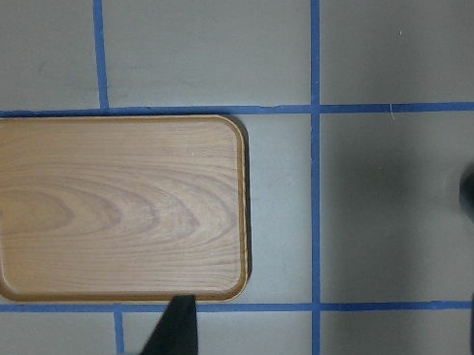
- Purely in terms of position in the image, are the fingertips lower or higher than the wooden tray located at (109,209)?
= lower
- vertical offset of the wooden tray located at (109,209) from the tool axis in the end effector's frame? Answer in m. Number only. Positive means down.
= 0.060
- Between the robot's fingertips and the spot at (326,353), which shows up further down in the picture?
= the spot at (326,353)
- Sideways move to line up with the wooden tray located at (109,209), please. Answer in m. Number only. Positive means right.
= -0.234
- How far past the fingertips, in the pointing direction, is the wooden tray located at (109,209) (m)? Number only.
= 0.369
